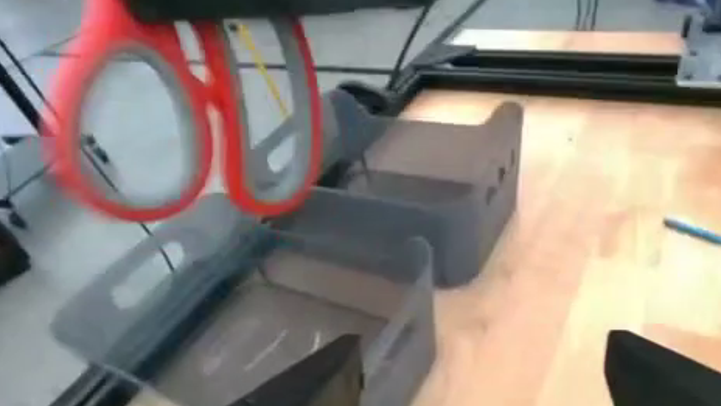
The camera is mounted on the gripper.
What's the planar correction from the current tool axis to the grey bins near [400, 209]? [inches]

Move the gripper 1.2 in left and 0.9 in down.

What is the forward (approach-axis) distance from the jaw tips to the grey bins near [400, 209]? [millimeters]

Roughly 208 mm ahead of the tips.

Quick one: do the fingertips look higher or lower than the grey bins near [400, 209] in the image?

The fingertips are lower in the image.

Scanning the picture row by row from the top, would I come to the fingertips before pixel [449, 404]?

Yes.

